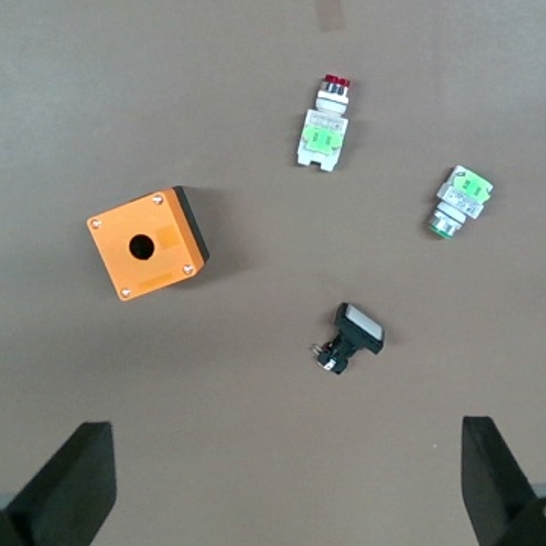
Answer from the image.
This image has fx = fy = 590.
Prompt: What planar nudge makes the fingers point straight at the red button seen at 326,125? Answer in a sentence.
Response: Lining the jaws up with the red button seen at 326,125 requires a translation of 0.7 centimetres right and 10.5 centimetres up.

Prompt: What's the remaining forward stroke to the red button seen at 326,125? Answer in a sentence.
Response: Along where the gripper points, the separation between its tips and the red button seen at 326,125 is 36.7 centimetres.

